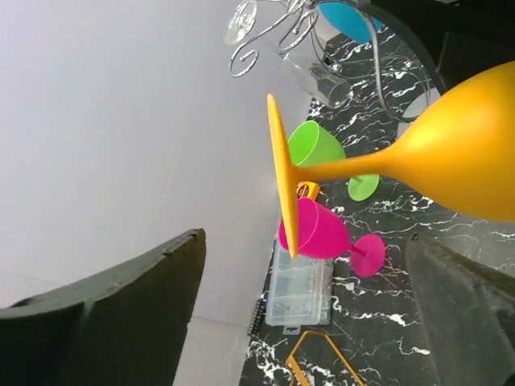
Operator question: is the pink goblet at (x=324, y=243) on the right of the gripper? (Y/N)
Answer:
Y
From the fingertips, how far forward (along the gripper axis) is the pink goblet at (x=324, y=243)? Answer in centimetres.
Answer:
18.1
